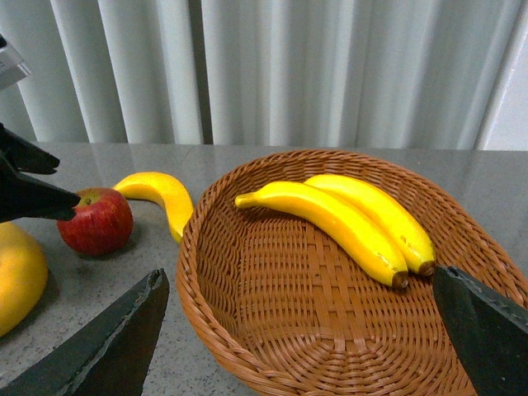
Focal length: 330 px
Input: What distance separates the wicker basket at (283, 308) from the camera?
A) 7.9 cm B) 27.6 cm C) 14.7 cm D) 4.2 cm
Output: B
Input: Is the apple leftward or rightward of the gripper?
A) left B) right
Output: A
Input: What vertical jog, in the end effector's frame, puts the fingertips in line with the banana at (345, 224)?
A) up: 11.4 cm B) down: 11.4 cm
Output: B
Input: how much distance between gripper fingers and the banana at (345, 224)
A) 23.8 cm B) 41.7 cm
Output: A
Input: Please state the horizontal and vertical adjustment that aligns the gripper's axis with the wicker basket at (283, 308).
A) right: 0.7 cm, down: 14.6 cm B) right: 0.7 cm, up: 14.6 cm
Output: A
